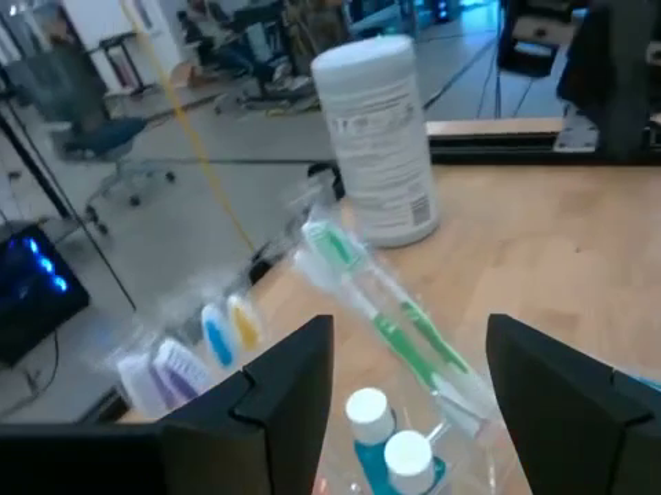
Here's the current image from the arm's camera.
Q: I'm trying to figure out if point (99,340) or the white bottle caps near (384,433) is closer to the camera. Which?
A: the white bottle caps near (384,433)
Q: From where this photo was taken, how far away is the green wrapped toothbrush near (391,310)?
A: ~0.25 metres
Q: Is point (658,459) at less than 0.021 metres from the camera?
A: no
